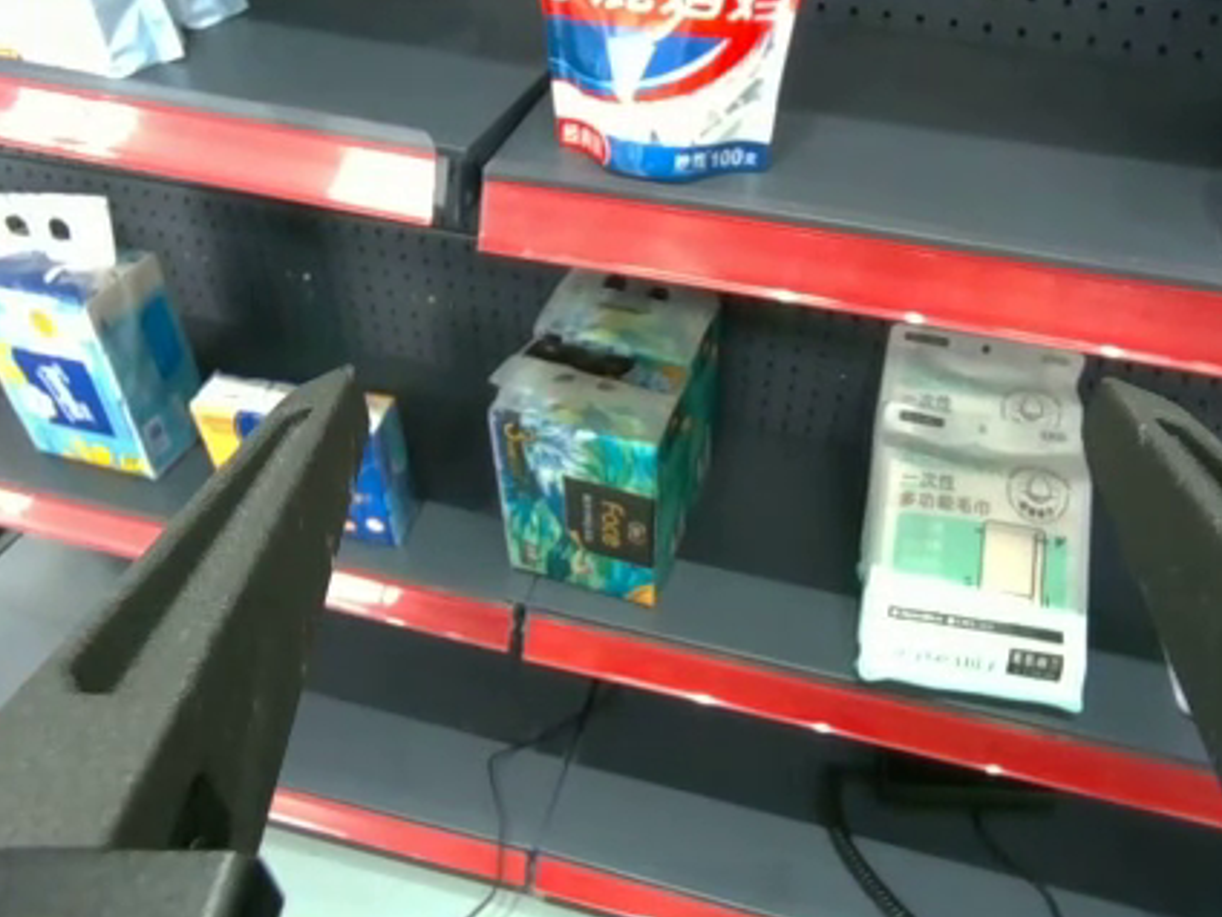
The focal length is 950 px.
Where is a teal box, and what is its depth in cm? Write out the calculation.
Location: (76, 330)
Edge pixels: (47, 258), (128, 471)
Span in pixels = sqrt((128 - 47)^2 + (471 - 258)^2) = 228 px
True span: about 18.9 cm
Depth = focal length * true span / span in pixels = 950 * 18.9 / 228 = 78.8 cm
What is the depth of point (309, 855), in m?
1.028
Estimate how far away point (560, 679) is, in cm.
111.6
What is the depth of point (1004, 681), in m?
0.720
